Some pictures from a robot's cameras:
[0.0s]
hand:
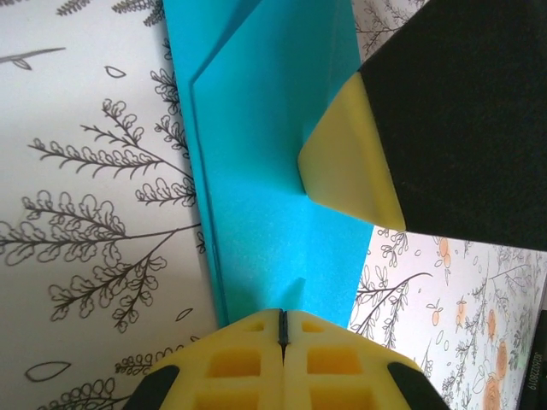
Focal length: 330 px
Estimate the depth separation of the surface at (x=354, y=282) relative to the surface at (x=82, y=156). Roughly 0.061m.
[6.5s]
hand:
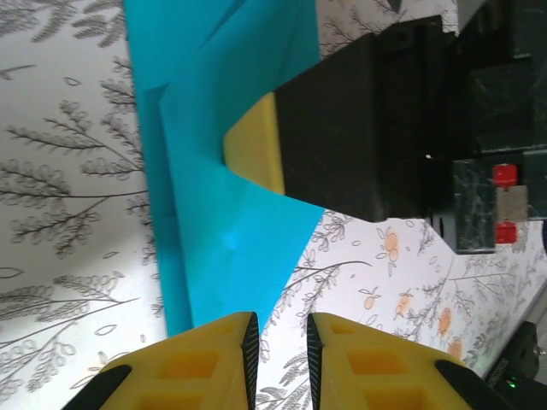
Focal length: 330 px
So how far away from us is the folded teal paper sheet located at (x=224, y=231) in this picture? Estimated at 0.147m.
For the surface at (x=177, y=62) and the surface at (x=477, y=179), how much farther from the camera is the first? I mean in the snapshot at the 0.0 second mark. 0.024m behind.
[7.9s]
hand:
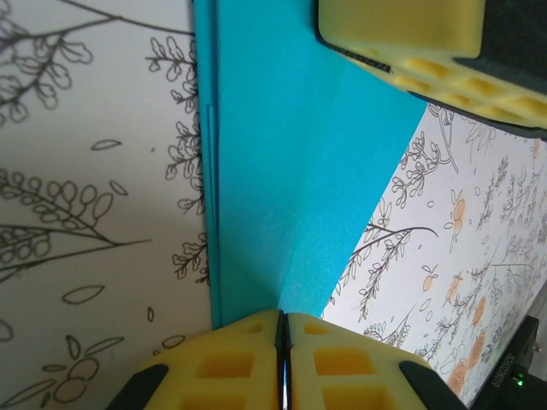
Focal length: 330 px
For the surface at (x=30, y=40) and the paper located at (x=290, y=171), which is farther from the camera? The paper located at (x=290, y=171) is more distant.
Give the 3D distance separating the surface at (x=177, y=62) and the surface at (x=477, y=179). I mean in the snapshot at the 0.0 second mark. Close to 0.075m.
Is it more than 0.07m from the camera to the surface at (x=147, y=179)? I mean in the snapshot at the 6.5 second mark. yes
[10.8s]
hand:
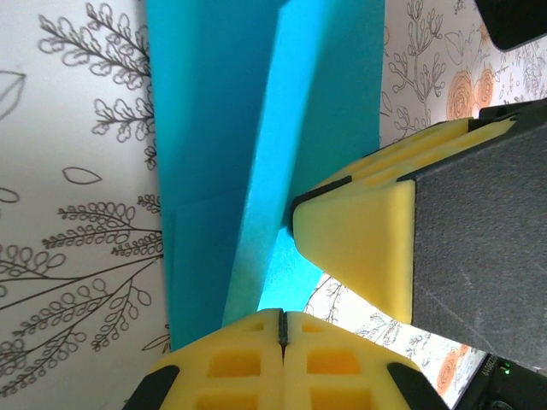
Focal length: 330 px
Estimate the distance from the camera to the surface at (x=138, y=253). Approximately 0.080m.
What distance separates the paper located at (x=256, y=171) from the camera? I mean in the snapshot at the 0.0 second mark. The camera is 0.101m from the paper located at (x=256, y=171).
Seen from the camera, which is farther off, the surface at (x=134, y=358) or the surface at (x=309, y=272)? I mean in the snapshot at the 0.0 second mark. The surface at (x=309, y=272) is further.
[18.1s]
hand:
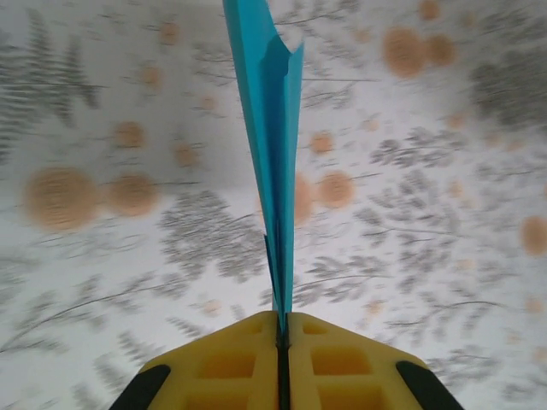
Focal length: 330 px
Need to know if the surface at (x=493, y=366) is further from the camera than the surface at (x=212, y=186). yes
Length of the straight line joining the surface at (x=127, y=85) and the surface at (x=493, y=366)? Best guess: 0.379m.
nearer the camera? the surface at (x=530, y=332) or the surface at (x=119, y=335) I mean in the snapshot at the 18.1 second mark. The surface at (x=119, y=335), I think.
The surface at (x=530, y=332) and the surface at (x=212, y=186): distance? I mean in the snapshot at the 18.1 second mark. Approximately 0.327m.
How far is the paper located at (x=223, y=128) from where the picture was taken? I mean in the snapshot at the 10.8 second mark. About 0.087m from the camera.
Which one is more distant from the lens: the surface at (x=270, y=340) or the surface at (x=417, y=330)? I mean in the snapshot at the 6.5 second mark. My answer is the surface at (x=417, y=330).
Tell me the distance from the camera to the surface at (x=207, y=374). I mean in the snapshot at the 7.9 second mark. Somewhere near 0.070m.
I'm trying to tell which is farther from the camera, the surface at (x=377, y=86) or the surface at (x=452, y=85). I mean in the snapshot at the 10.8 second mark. My answer is the surface at (x=452, y=85).
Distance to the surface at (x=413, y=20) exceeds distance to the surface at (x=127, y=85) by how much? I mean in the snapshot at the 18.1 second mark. My estimate is 0.078m.
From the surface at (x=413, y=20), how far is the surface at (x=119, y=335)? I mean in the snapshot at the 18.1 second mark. My estimate is 0.346m.
